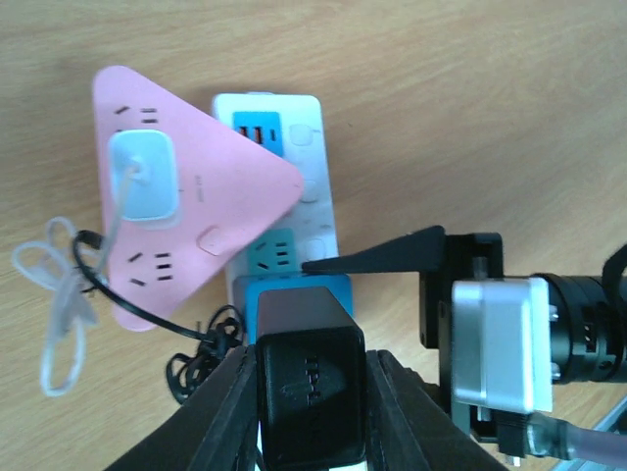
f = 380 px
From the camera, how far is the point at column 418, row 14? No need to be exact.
36 cm

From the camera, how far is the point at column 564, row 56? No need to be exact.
43 cm

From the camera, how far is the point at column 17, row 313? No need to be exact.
23 cm

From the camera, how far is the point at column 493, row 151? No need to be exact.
38 cm

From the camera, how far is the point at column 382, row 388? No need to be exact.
8 cm

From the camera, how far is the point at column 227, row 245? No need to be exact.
22 cm

